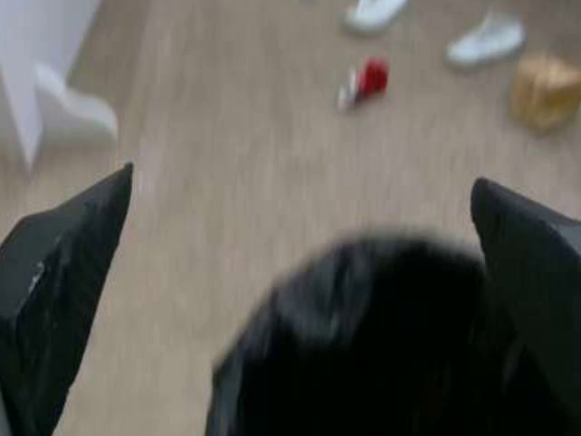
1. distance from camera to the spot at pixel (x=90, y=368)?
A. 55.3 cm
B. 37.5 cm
A
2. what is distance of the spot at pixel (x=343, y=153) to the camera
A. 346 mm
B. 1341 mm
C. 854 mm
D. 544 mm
C
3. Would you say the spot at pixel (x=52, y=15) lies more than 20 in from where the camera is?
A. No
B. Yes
B
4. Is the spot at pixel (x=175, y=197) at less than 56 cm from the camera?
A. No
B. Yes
A
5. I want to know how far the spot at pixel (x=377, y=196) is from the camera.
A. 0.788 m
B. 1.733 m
A
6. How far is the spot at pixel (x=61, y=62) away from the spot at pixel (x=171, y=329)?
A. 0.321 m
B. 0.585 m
B
